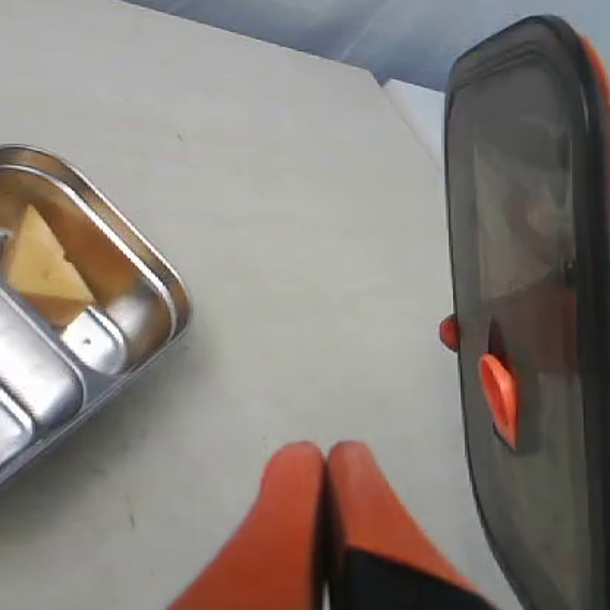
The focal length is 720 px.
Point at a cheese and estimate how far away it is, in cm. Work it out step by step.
Position in the image: (35, 270)
Edges: (15, 234), (71, 318)
Apparent size = √((71 - 15)² + (318 - 234)²) = 101 px
Real size ≈ 5.9 cm
Depth = focal length × real size / apparent size = 720 × 5.9 / 101 = 42.1 cm
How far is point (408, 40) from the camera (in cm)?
110.2
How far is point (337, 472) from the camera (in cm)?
10.3
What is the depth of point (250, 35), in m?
0.931
